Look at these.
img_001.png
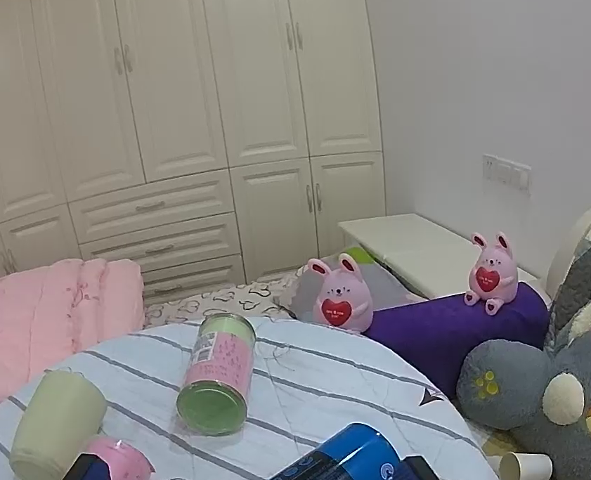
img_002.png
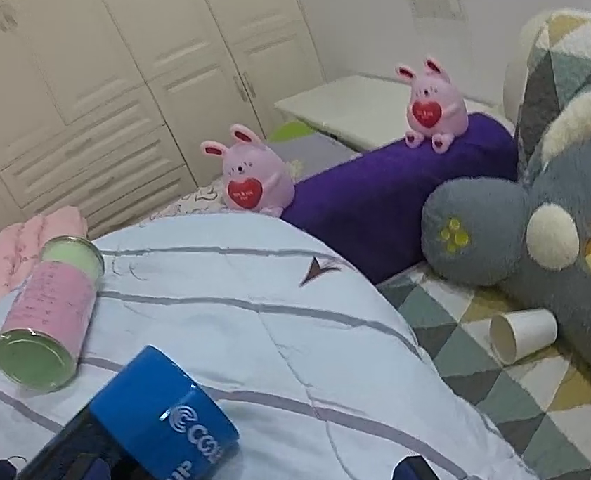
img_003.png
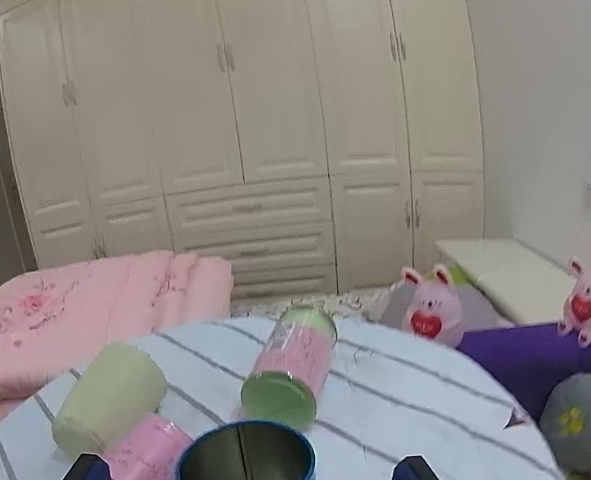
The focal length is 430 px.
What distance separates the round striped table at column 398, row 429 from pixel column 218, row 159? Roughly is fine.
1.8 m.

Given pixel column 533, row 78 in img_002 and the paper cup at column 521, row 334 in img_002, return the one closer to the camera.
The paper cup at column 521, row 334 in img_002.

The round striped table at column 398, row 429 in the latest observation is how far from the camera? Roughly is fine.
0.3 m.

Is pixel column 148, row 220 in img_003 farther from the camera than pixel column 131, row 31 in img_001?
Yes.

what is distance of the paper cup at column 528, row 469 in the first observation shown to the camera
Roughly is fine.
0.6 m.

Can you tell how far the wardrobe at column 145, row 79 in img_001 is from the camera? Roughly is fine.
1.9 m.

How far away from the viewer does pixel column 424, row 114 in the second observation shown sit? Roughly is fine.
0.7 m.

